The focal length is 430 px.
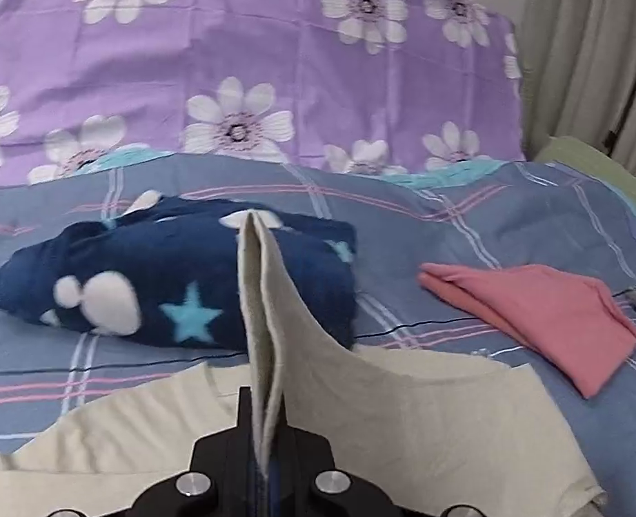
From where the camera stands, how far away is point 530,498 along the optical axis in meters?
0.274

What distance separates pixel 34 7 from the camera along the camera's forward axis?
69.1 cm

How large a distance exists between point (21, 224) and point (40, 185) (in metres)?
0.113

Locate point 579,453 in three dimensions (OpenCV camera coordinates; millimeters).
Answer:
(245, 167, 303)

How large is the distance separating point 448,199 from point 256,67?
0.507 m

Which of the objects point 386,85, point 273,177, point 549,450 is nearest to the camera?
point 549,450

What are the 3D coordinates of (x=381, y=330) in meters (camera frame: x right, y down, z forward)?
(0.066, 0.074, 0.436)

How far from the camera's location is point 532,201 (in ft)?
2.561

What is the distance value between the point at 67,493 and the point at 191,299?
0.627 ft

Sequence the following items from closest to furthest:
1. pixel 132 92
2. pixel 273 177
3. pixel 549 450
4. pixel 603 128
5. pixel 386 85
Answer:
pixel 549 450, pixel 273 177, pixel 132 92, pixel 386 85, pixel 603 128

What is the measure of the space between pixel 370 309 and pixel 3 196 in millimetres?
609

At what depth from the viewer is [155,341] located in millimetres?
367

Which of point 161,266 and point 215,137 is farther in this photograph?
point 215,137

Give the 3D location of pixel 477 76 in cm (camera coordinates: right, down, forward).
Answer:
(47.8, -53.3, 111.1)

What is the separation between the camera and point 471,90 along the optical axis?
1.108 metres

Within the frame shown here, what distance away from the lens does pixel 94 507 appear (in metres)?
0.214

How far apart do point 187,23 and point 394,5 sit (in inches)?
21.63

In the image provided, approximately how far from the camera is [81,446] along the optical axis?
0.804ft

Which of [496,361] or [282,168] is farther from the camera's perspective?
[282,168]

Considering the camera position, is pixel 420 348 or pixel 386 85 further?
pixel 386 85

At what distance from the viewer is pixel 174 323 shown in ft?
1.166

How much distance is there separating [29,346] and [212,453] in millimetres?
359

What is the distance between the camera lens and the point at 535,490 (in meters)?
0.280
